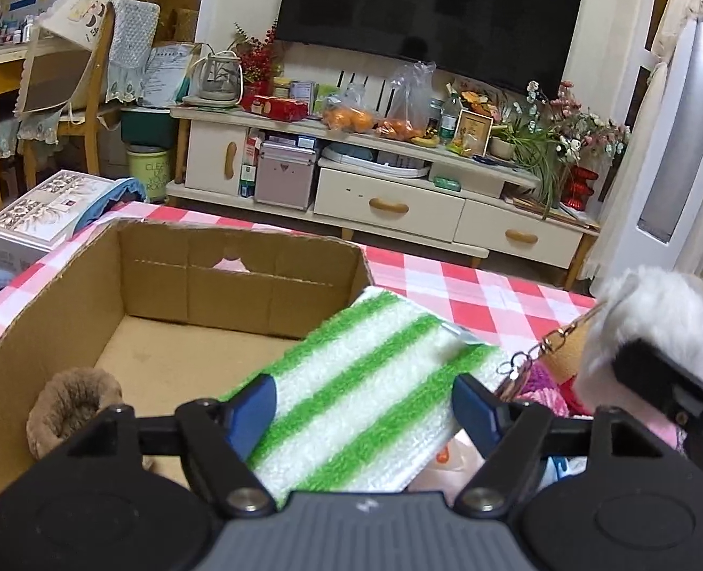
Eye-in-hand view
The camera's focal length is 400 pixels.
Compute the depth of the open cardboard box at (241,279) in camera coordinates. 0.297 metres
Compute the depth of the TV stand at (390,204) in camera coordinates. 1.311 metres
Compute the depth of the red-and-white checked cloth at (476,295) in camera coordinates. 0.461 metres
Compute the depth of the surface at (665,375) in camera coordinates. 0.096 metres
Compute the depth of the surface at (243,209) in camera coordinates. 1.375 metres
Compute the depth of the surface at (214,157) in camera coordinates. 1.300 metres
